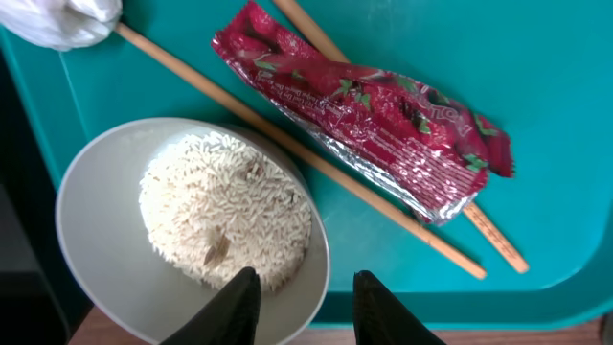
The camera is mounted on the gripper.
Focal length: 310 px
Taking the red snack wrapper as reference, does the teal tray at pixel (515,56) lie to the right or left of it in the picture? Right.
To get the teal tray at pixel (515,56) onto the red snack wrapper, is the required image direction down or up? Down.
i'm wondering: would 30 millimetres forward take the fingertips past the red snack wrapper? No.
